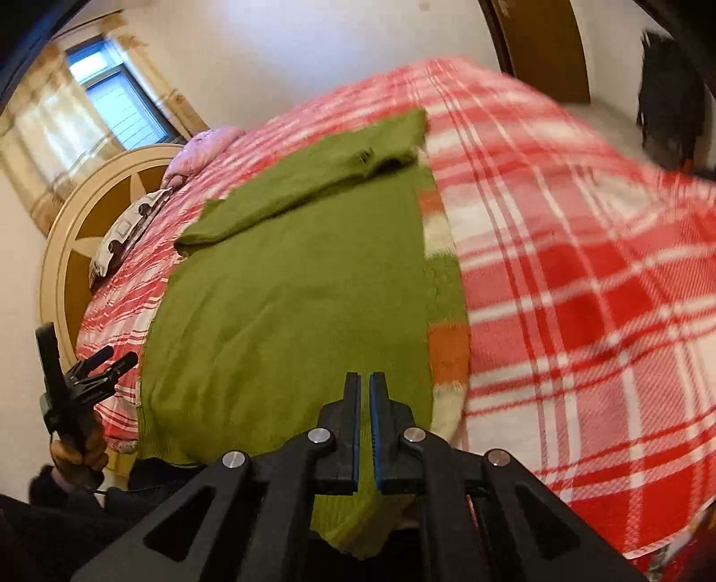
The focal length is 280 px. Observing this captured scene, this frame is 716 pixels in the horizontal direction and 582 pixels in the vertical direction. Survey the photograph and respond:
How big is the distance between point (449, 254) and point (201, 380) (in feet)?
0.804

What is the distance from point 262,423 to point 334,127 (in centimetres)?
57.1

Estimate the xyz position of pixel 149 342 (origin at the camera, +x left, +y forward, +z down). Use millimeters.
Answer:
(302, 306, 50)

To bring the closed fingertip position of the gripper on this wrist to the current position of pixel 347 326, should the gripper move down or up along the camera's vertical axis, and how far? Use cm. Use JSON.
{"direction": "up", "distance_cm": 2.4}

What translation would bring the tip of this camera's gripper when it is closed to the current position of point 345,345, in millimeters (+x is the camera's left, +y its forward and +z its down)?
(12, 55, -11)

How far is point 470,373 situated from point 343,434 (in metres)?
0.096

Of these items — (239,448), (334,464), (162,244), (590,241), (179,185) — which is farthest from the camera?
(179,185)

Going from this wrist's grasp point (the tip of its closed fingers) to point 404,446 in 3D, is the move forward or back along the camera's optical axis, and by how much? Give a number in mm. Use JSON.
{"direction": "back", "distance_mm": 60}

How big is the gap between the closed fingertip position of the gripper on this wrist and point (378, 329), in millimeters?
55

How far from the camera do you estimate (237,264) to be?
0.965ft

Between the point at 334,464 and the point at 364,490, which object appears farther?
the point at 364,490

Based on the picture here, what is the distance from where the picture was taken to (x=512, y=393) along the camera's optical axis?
0.431ft

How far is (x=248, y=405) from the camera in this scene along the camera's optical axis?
7.84 inches

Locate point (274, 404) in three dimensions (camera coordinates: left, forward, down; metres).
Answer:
(0.064, 0.190, 0.072)

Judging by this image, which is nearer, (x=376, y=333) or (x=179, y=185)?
(x=376, y=333)

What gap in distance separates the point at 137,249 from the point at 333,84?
6.338ft

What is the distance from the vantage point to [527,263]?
155mm

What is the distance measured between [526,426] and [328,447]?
11.4 centimetres

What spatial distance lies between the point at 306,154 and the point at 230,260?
0.252m

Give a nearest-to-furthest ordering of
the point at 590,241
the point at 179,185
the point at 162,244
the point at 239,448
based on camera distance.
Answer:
the point at 590,241 → the point at 239,448 → the point at 162,244 → the point at 179,185

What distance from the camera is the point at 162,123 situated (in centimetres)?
134.9

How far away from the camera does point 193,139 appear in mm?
1368

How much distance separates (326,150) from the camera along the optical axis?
0.397 meters

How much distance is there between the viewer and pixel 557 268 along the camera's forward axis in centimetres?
14.1

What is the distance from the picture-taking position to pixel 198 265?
13.70 inches

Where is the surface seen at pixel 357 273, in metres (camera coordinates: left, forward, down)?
(0.002, 0.207, -0.026)
